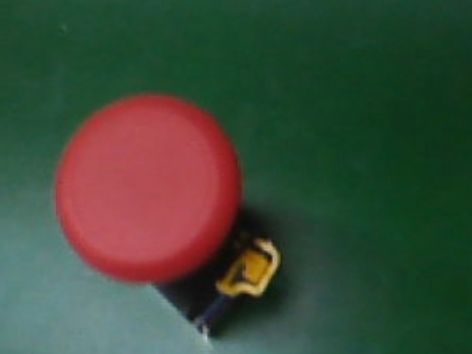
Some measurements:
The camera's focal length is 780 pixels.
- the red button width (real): 3.8 cm
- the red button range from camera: 15.7 cm
